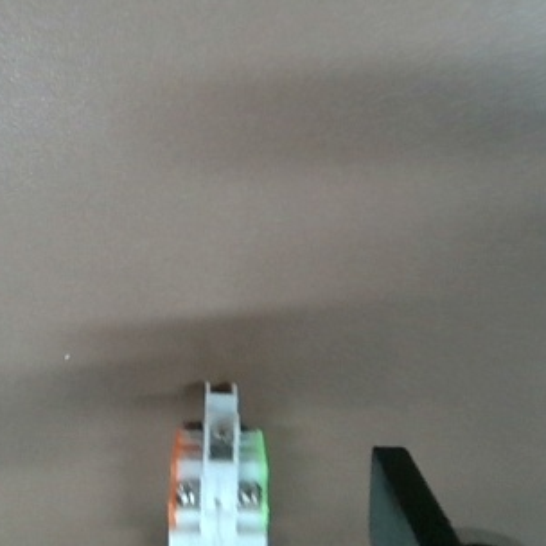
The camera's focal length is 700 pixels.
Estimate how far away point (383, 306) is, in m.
0.24
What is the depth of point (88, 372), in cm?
23.9
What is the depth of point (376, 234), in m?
0.23
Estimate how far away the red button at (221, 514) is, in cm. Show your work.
Actual span ≈ 3.1 cm
Endpoints: (167, 514), (270, 514)
Span in pixels = 270 − 167 = 103 px
Depth = focal length × actual span ÷ span in pixels = 700 × 3.1 ÷ 103 = 21.1 cm
